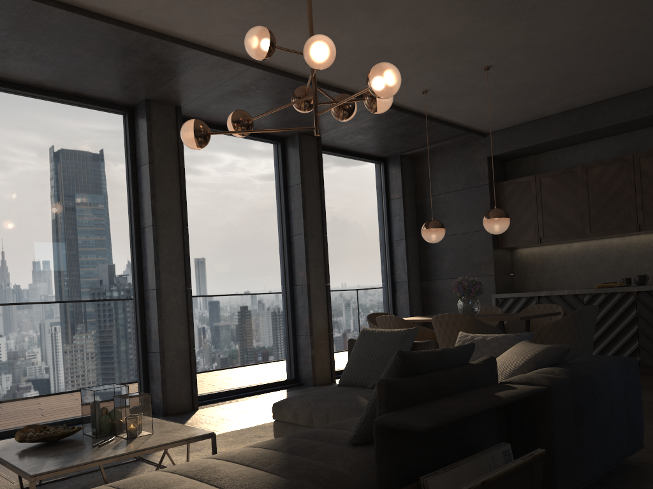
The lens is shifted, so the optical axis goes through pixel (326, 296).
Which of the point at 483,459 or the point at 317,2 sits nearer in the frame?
the point at 483,459

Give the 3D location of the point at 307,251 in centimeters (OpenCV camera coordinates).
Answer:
(-23, -53, 665)

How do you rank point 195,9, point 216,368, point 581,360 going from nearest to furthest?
point 581,360 < point 195,9 < point 216,368

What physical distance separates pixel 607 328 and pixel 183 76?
5.10 m

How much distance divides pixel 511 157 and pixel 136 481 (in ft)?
22.2

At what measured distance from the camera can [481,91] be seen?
5792 millimetres

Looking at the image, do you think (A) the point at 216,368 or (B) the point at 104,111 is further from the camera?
(A) the point at 216,368

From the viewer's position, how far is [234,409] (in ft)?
17.9

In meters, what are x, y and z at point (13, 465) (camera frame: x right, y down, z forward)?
(-1.46, 0.79, 2.62)

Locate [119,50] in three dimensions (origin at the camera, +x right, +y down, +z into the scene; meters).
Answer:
(-1.59, -1.88, 4.32)

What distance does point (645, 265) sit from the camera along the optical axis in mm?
6497

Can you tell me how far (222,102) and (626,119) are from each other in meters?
4.34

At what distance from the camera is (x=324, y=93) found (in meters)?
3.75

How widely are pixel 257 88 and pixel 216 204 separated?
4.67 ft

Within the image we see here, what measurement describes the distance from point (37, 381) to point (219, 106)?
122 inches

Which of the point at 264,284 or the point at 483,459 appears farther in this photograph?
the point at 264,284

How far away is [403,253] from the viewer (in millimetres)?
7990

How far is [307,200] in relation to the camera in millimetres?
6732

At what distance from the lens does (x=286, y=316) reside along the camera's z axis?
267 inches

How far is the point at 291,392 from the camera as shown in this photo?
6275 mm

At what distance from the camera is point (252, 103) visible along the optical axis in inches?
221

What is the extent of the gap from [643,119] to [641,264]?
1623 millimetres

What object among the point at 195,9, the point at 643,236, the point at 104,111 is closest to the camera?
the point at 195,9
